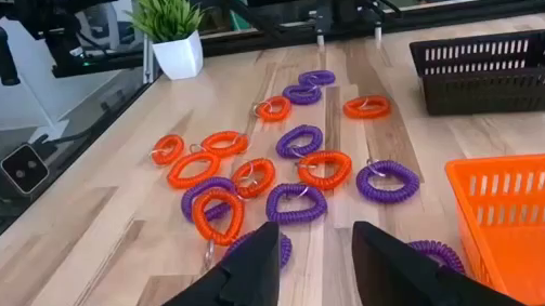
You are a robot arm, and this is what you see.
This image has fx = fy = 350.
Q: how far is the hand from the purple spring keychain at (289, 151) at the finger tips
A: 0.267 meters
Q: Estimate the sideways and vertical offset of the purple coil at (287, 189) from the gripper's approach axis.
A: 0.011 meters left; 0.069 meters down
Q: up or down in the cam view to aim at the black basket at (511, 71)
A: up
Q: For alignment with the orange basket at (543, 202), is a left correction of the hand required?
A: nope
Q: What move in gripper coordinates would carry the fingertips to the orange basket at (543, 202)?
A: 0.163 meters right; 0.046 meters down; 0.120 meters forward
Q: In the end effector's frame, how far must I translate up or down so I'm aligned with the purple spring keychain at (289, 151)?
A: 0.053 meters down
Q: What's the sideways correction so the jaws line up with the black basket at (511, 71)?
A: 0.207 meters right
